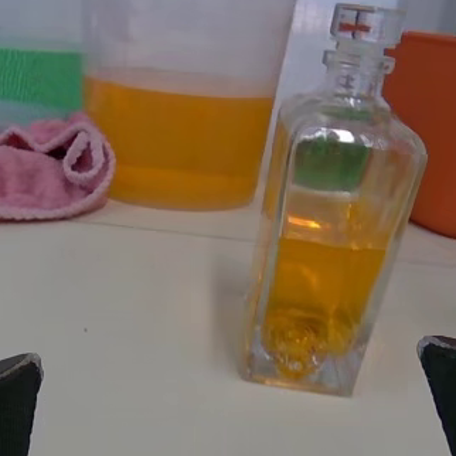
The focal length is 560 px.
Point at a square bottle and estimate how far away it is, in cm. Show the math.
Pixel: (330, 214)
Edges: (311, 391), (372, 5)
Apparent size = sqrt((372 - 311)^2 + (391 - 5)^2) = 391 px
Real size ≈ 16.1 cm
Distance from the camera = focal length * real size / apparent size = 560 * 16.1 / 391 = 23.1 cm
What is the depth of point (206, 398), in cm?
24.4
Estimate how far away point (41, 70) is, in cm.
52.0
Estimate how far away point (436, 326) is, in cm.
32.6
